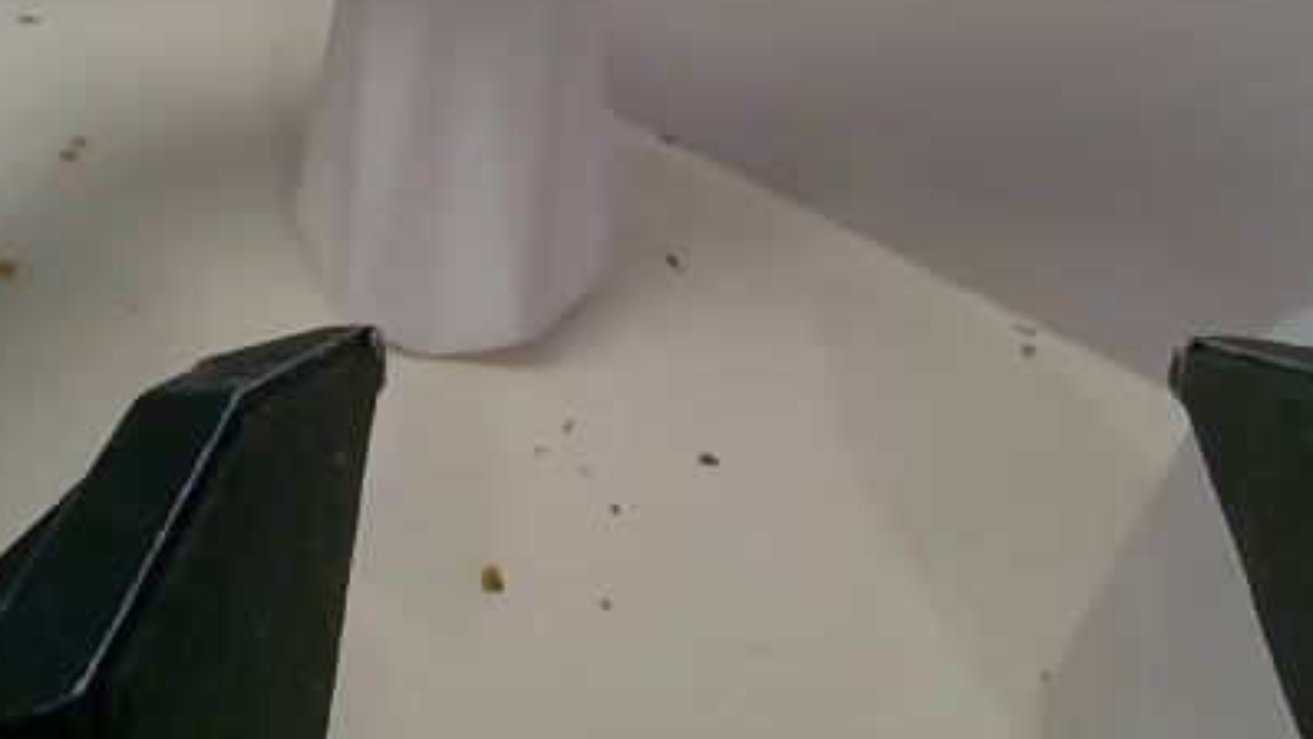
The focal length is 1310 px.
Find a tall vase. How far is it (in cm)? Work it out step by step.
Position in the image: (453, 156)
Edge pixels: (331, 37), (598, 37)
Apparent size = 598 − 331 = 267 px
True size ≈ 6.1 cm
Depth = focal length × true size ÷ apparent size = 1310 × 6.1 ÷ 267 = 29.9 cm
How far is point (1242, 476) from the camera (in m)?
0.096
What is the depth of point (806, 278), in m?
0.396
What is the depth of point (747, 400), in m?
0.350
